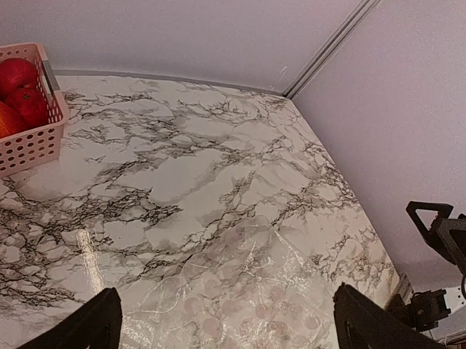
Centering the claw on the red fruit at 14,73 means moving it 32.2 centimetres left and 10.5 centimetres up.
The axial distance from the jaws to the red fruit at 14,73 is 25.6 centimetres.
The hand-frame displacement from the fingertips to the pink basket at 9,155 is 26.9 centimetres left, 0.4 centimetres up and 16.6 centimetres forward.
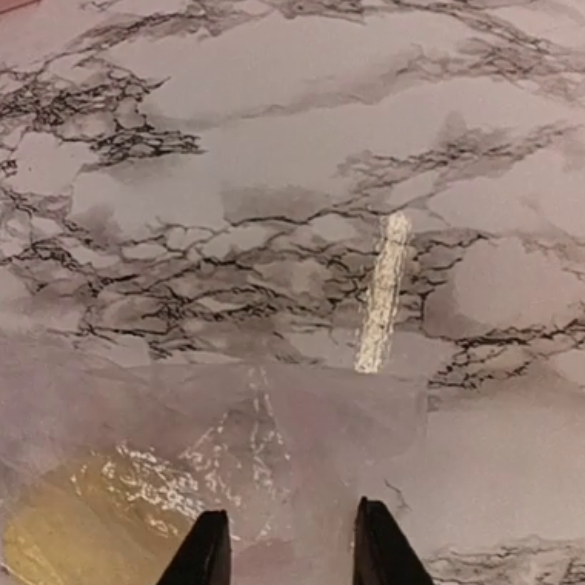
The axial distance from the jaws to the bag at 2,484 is 10.0 centimetres.
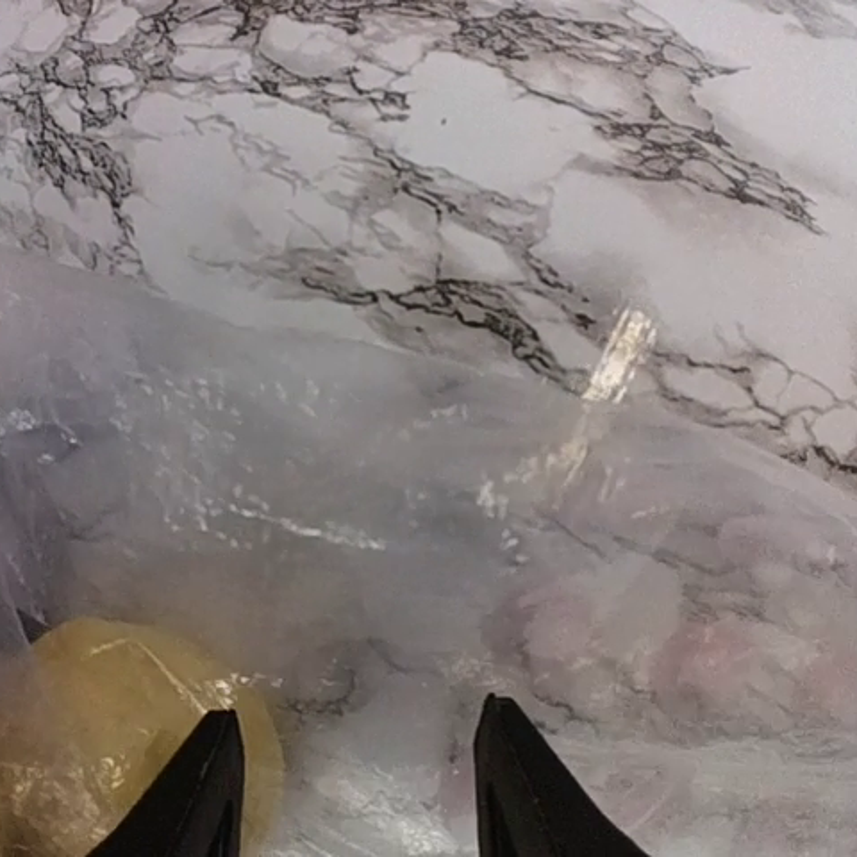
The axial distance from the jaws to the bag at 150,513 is 6.9 centimetres.
